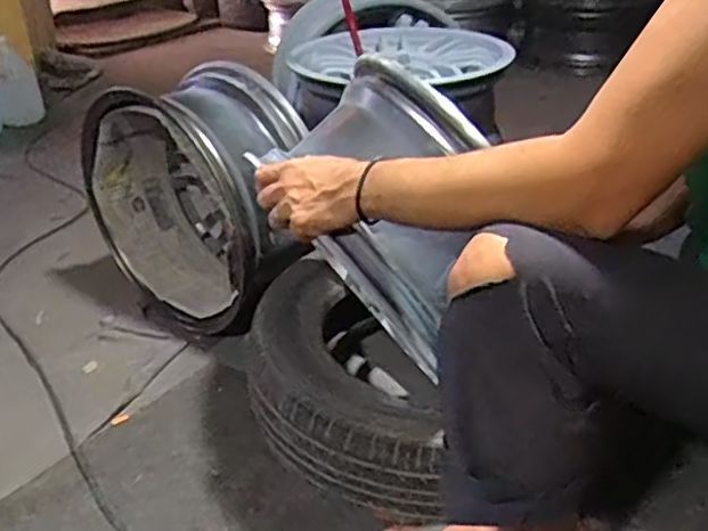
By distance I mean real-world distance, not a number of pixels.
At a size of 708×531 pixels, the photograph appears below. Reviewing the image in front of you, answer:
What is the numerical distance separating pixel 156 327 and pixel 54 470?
1.109 ft

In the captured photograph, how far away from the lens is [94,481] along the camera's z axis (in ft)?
3.298

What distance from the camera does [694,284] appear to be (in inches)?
23.37

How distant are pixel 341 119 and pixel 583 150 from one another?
0.360 metres

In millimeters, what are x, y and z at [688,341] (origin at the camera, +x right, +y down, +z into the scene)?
(268, 61, 592)

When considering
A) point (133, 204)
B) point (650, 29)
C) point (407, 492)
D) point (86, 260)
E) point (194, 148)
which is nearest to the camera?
point (650, 29)

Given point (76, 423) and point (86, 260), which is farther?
point (86, 260)

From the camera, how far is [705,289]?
593 mm

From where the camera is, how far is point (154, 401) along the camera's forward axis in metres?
1.130

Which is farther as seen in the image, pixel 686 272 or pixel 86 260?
pixel 86 260

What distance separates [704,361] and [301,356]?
0.524m

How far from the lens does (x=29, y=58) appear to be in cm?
218.2

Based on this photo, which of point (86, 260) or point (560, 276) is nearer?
point (560, 276)

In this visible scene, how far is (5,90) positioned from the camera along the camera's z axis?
2.166m

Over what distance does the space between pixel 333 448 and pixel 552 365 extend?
369 millimetres

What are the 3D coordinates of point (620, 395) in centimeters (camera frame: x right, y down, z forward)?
(23.1, 11.3, 63.8)

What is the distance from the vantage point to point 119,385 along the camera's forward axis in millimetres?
1177

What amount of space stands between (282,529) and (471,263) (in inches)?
20.04

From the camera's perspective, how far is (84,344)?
128.6cm

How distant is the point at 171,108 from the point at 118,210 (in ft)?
1.077

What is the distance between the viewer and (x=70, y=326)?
1.345 metres

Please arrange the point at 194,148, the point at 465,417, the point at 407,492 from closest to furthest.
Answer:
the point at 465,417
the point at 407,492
the point at 194,148

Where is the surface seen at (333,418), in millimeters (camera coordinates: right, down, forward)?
(-24, 180, 866)
